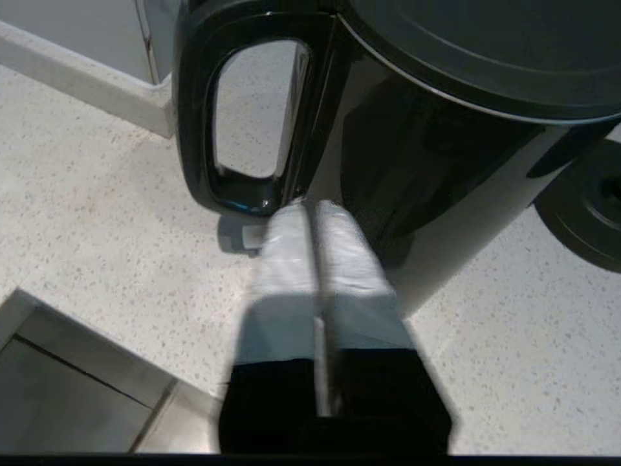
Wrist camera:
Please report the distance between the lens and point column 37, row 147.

About 0.354 meters

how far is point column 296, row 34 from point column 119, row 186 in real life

About 0.256 meters

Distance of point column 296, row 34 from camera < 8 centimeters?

No

